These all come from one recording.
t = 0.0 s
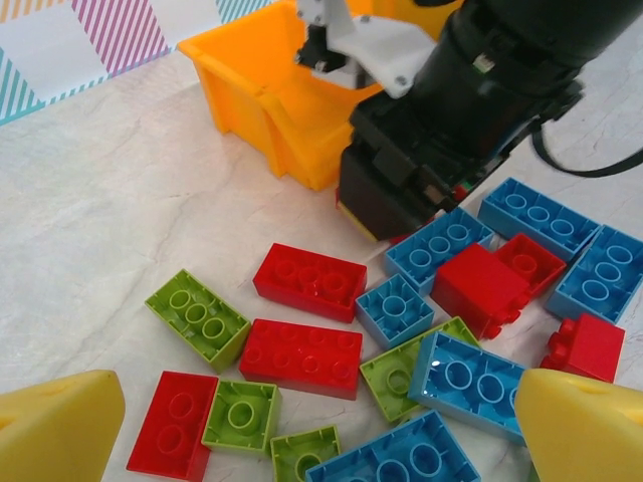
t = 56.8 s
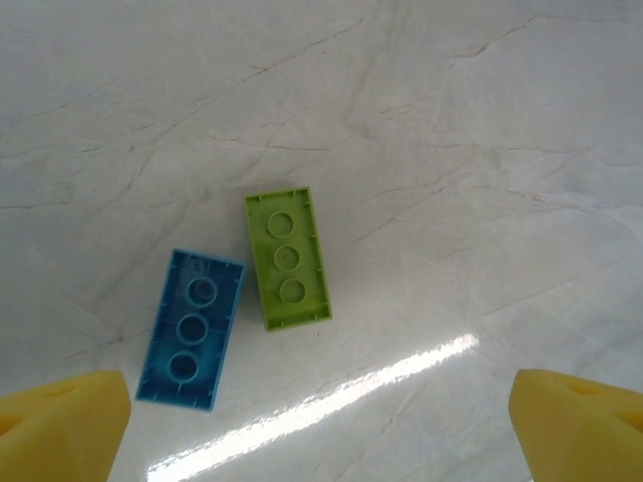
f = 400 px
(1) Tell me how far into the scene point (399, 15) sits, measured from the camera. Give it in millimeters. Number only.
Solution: 215
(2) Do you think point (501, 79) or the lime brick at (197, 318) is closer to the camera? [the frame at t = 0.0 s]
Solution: point (501, 79)
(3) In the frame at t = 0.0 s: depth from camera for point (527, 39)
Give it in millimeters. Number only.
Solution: 140
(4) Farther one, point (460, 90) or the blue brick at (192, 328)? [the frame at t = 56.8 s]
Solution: point (460, 90)
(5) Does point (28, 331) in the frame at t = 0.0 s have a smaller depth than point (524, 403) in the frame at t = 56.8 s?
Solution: no
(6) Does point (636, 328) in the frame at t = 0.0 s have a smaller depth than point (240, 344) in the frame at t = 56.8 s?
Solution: no
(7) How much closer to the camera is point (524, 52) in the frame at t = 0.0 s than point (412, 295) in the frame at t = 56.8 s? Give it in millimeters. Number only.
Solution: 59
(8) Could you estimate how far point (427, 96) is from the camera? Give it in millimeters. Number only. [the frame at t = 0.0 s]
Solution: 180
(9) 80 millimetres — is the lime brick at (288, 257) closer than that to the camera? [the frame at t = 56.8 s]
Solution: no
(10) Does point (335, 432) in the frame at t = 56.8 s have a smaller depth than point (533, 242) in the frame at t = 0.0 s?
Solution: yes
